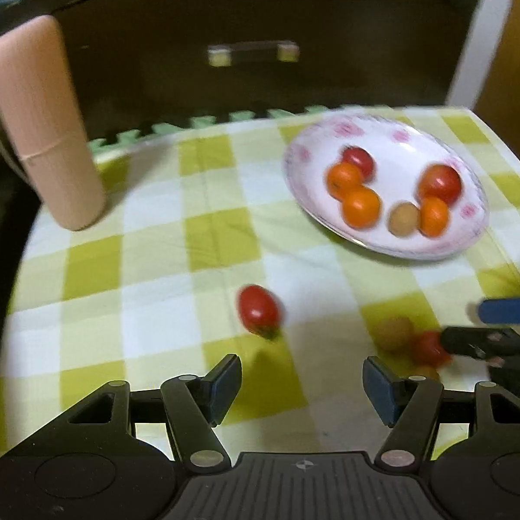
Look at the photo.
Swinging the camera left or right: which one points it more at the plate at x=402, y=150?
right
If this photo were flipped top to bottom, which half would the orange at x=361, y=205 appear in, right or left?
right
